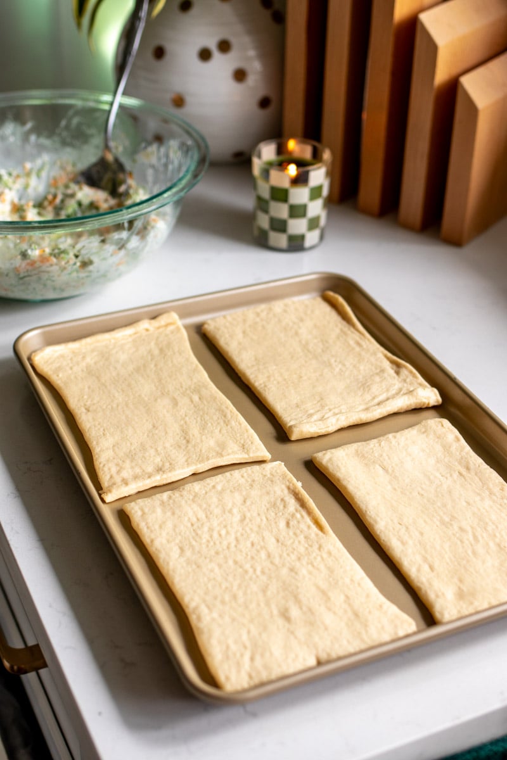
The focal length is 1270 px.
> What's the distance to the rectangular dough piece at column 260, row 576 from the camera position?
approximately 81.2 centimetres
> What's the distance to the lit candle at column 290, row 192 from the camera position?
approximately 112.5 centimetres
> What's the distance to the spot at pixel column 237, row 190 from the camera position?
approximately 128.4 centimetres
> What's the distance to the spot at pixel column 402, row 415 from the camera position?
approximately 95.4 centimetres
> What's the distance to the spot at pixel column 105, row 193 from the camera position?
approximately 116.5 centimetres
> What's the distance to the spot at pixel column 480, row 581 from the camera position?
approximately 80.8 centimetres
